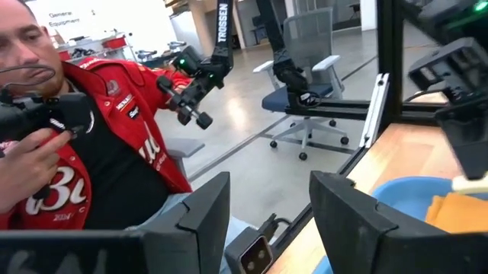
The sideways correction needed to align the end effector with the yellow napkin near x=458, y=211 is 22.9 centimeters to the right.
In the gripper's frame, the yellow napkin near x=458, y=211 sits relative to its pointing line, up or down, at 11.8 centimeters down.
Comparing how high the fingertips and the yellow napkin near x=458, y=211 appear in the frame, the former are higher.
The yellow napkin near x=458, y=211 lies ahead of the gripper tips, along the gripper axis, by 13.1 centimeters.
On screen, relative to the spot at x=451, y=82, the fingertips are lower.
